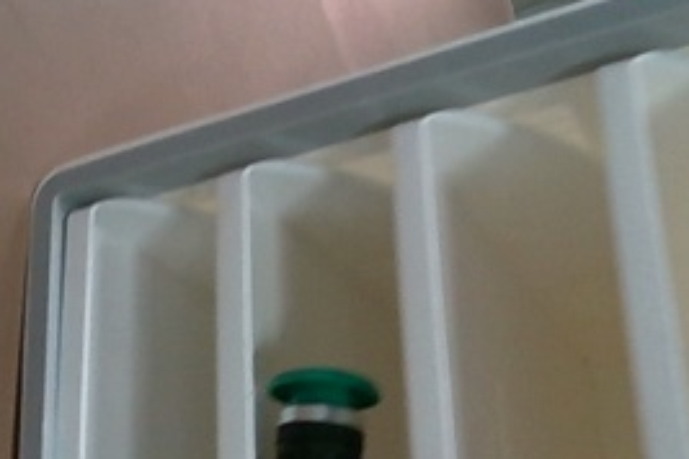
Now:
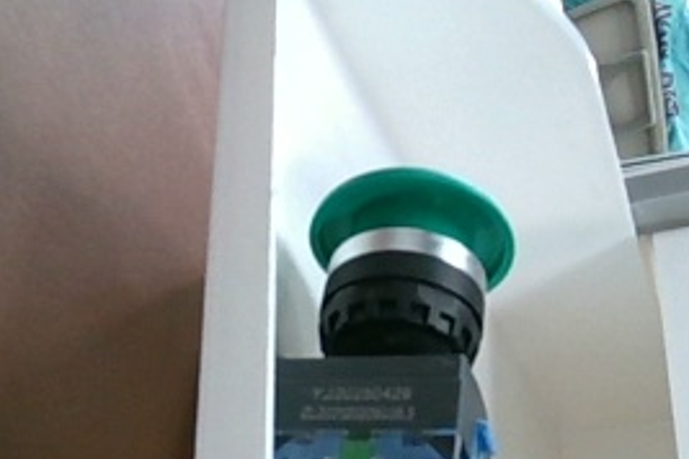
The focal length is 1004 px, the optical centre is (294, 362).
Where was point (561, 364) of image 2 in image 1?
[354, 254]
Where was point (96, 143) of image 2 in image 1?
out of view
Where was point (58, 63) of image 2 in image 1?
out of view
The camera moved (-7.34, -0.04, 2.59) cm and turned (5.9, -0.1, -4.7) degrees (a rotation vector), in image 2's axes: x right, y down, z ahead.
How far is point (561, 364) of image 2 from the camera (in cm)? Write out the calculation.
Same point in image 1: (354, 254)
Lens distortion: small
Without the rotation = (354, 254) rotated by (-5.9, 0.1, 4.7) degrees = (360, 363)
Shift in x = 360 − 561 = -201 px
Pixels from centre = 360 − 294 = 66 px
Depth = (focal length × move right − pixels from centre × move ahead) / shift = (1004 × (-7.34) − 66 × 2.59) / (-201) = (-7369.36 − 170.94) / (-201) = -7540.3 / (-201) = 37.5 cm
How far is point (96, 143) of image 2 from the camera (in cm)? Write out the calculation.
Same point in image 1: out of view, so can't triangulate
Estimated depth ≈ 29.8 cm
